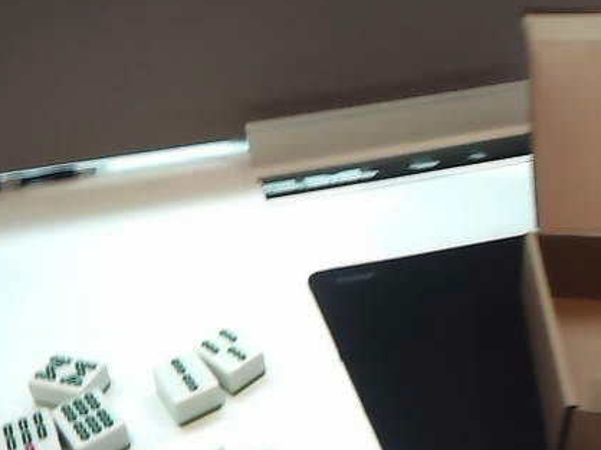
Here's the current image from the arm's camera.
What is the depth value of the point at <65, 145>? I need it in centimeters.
Roughly 77.5 cm from the viewpoint.
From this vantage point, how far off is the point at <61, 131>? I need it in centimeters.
It's about 76.5 cm away.
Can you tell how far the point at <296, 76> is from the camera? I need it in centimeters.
The camera is 79.3 cm from the point at <296, 76>.
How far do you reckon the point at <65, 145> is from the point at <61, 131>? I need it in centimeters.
approx 1.9 cm
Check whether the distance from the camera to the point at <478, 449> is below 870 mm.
yes
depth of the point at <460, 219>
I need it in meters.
Roughly 0.665 m from the viewpoint.
